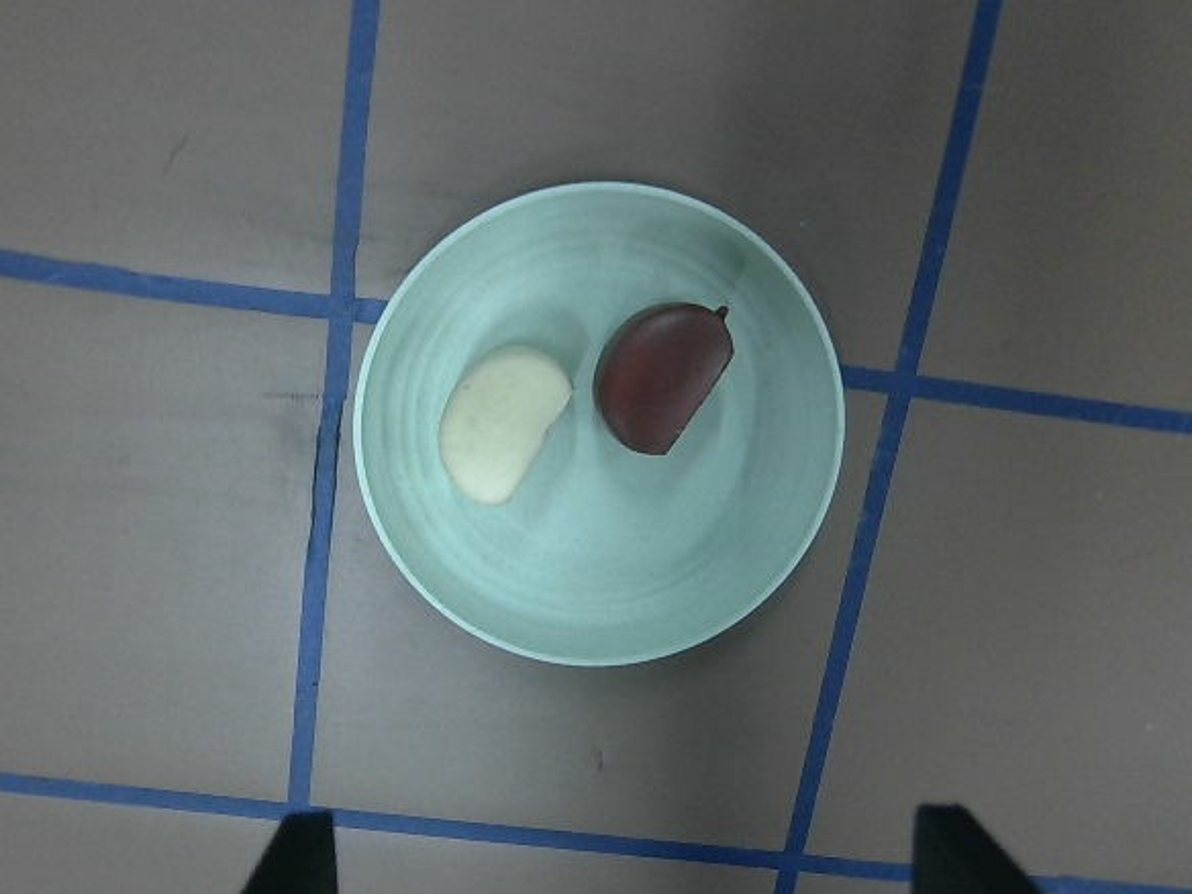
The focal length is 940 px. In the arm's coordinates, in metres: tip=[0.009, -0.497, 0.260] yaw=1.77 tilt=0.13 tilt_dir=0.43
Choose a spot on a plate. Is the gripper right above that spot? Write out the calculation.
Plate: pixel (623, 556)
Where the gripper would land: (555, 488)
Error right in the picture ≈ 0.030 m
Error up in the picture ≈ -0.032 m
Picture right, in the arm's axes = (cos(yaw), sin(yaw)) = (cos(1.77), sin(1.77)) = (-0.198, 0.980)
Picture up, in the arm's axes = (-sin(yaw), cos(yaw)) = (-0.980, -0.198)
Move = error right · picture right + error up · picture up = 0.030 · (-0.198, 0.980) + (-0.032) · (-0.980, -0.198) = (0.025, 0.036) m
New position = tip + move = (0.009, -0.497) + (0.025, 0.036) = (0.034, -0.461) m
Distance to move = √(0.025² + 0.036²) = 0.044 m
Lined up (within 0.02 m)? 0.044 ≥ 0.02, so no
